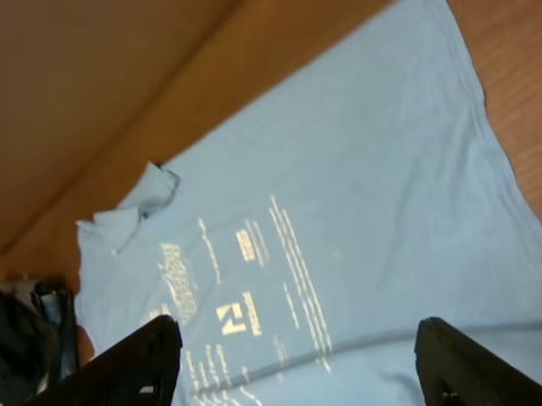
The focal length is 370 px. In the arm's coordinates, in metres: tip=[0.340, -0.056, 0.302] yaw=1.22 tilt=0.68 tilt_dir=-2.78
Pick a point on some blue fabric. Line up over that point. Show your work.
Blue fabric: at (343, 226)
Spot straight below the gripper: (443, 255)
Offset right in the image ≈ -0.108 m
Offset up in the image ≈ 0.030 m
Image right, in the arm's axes = (cos(yaw), sin(yaw)) = (cos(1.22), sin(1.22)) = (0.344, 0.939)
Image up, in the arm's axes = (-sin(yaw), cos(yaw)) = (-0.939, 0.344)
Move = offset right · image right + offset up · image up = -0.108 · (0.344, 0.939) + 0.030 · (-0.939, 0.344) = (-0.065, -0.091) m
Goal = tip + move = (0.340, -0.056) + (-0.065, -0.091) = (0.275, -0.147) m
Length of the move = √((-0.065)² + (-0.091)²) = 0.112 m
Lined up already (within 0.02 m)? 0.112 ≥ 0.02, so no
